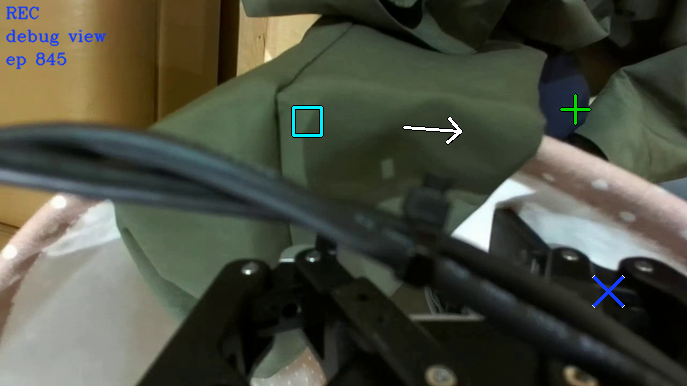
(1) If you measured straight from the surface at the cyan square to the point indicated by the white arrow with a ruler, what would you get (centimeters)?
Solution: 5.9 cm
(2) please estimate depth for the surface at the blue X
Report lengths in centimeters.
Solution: 11.4 cm
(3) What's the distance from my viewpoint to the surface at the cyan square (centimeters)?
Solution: 15.7 cm
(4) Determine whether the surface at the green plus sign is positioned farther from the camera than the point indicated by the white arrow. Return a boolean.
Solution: true
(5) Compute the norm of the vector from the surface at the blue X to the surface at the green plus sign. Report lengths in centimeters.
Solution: 31.1 cm
